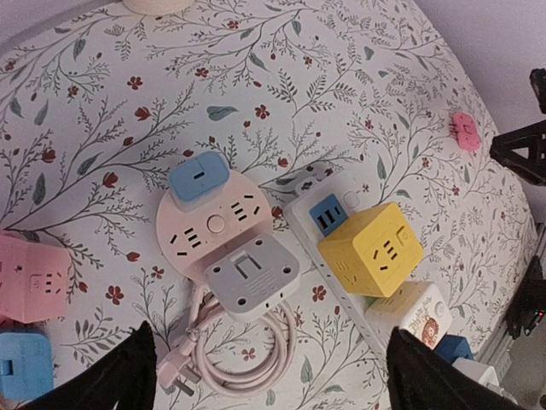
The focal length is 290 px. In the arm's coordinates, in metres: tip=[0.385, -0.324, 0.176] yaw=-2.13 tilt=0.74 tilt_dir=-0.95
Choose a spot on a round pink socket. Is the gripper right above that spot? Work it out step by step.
Round pink socket: at (191, 235)
Spot straight below the gripper: (222, 308)
Gap right in the image ~ -0.021 m
Gap up in the image ~ 0.054 m
Image right, in the arm's axes = (cos(yaw), sin(yaw)) = (cos(-2.13), sin(-2.13)) = (-0.531, -0.848)
Image up, in the arm's axes = (-sin(yaw), cos(yaw)) = (0.848, -0.531)
Move = gap right * image right + gap up * image up = -0.021 * (-0.531, -0.848) + 0.054 * (0.848, -0.531) = (0.057, -0.011) m
Goal = tip + move = (0.385, -0.324) + (0.057, -0.011) = (0.442, -0.335) m
Length of the move = sqrt(0.057**2 + (-0.011)**2) = 0.058 m
Lined up (within 0.02 m)? 0.058 >= 0.02, so no
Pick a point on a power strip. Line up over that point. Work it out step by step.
Power strip: at (302, 209)
Spot straight below the gripper: (222, 308)
Gap right in the image ~ 0.077 m
Gap up in the image ~ 0.081 m
Image right, in the arm's axes = (cos(yaw), sin(yaw)) = (cos(-2.13), sin(-2.13)) = (-0.531, -0.848)
Image up, in the arm's axes = (-sin(yaw), cos(yaw)) = (0.848, -0.531)
Move = gap right * image right + gap up * image up = 0.077 * (-0.531, -0.848) + 0.081 * (0.848, -0.531) = (0.028, -0.108) m
Goal = tip + move = (0.385, -0.324) + (0.028, -0.108) = (0.413, -0.432) m
Length of the move = sqrt(0.028**2 + (-0.108)**2) = 0.112 m
Lined up before moving (within 0.02 m)? 0.112 >= 0.02, so no
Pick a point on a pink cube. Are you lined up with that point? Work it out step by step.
Pink cube: at (29, 286)
Spot straight below the gripper: (222, 308)
Gap right in the image ~ -0.143 m
Gap up in the image ~ 0.005 m
Image right, in the arm's axes = (cos(yaw), sin(yaw)) = (cos(-2.13), sin(-2.13)) = (-0.531, -0.848)
Image up, in the arm's axes = (-sin(yaw), cos(yaw)) = (0.848, -0.531)
Move = gap right * image right + gap up * image up = -0.143 * (-0.531, -0.848) + 0.005 * (0.848, -0.531) = (0.080, 0.119) m
Goal = tip + move = (0.385, -0.324) + (0.080, 0.119) = (0.465, -0.205) m
Length of the move = sqrt(0.080**2 + 0.119**2) = 0.143 m
Lined up (within 0.02 m)? 0.143 >= 0.02, so no
